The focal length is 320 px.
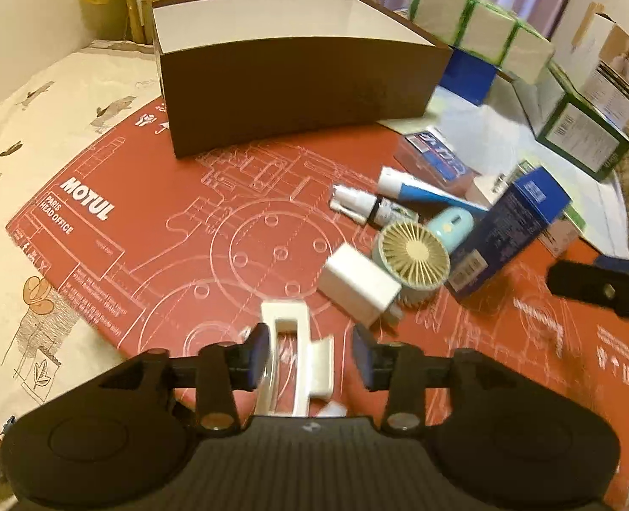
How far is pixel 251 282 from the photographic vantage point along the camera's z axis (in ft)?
0.780

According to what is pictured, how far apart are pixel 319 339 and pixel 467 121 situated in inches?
16.48

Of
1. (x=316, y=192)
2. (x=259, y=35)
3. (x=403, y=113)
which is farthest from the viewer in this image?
(x=259, y=35)

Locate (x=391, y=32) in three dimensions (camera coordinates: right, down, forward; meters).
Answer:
(0.117, -0.339, 0.385)

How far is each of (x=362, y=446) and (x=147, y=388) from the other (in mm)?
56

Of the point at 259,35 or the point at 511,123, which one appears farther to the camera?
the point at 511,123

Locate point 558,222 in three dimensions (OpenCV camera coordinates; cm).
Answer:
(29.0, -3.9, 29.3)

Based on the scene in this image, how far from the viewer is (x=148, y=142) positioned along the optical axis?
0.987 ft

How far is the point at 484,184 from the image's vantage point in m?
0.316

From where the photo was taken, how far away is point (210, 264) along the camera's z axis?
0.786ft

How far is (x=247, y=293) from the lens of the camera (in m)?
0.233

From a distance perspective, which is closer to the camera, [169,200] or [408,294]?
[408,294]

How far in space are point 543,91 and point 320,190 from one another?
0.534 meters

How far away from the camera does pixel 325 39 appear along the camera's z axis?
0.247 meters

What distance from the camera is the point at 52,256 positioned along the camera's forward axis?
211 millimetres

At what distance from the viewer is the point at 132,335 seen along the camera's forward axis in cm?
19.7

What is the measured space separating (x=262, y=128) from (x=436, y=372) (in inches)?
11.67

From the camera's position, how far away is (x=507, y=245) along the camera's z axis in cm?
19.2

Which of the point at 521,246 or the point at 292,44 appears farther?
the point at 292,44

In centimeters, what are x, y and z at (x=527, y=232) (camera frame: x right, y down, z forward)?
(14.0, -1.5, 17.4)

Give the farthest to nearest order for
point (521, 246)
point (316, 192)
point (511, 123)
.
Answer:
point (511, 123), point (316, 192), point (521, 246)

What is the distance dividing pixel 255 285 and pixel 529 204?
203 millimetres

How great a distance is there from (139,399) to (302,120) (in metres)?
0.326
